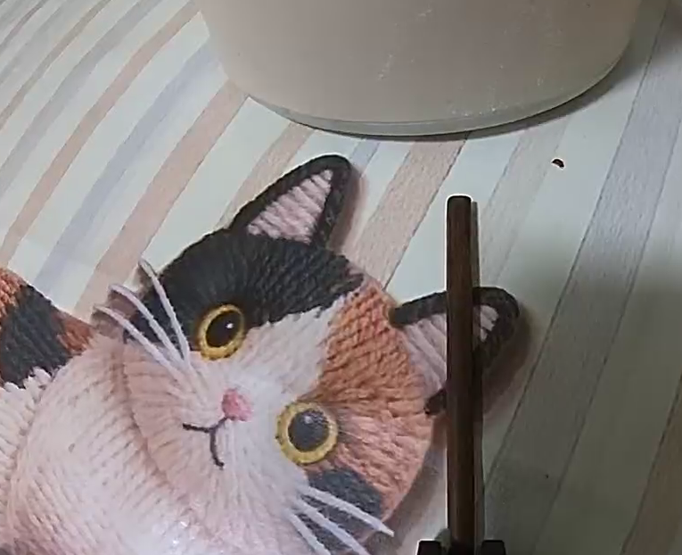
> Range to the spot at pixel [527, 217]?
Looks like 15.0 cm.
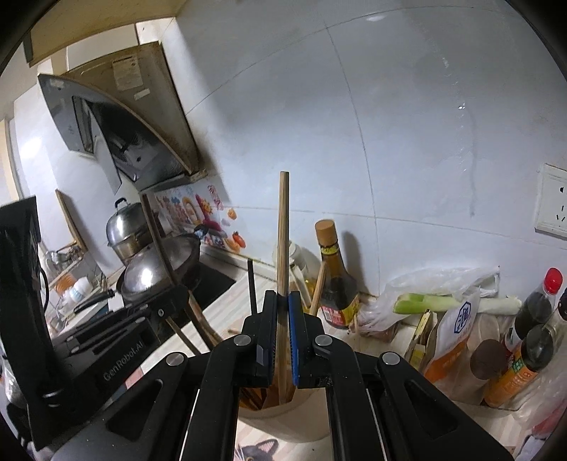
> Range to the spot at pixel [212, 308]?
Looks like 60.7 cm.
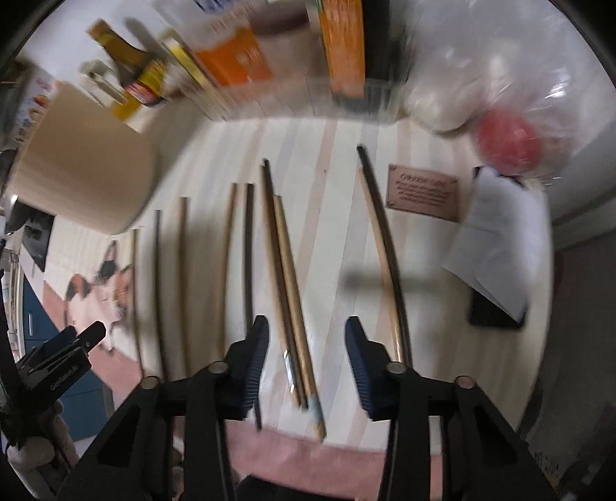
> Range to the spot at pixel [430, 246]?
Looks like 19.1 cm.
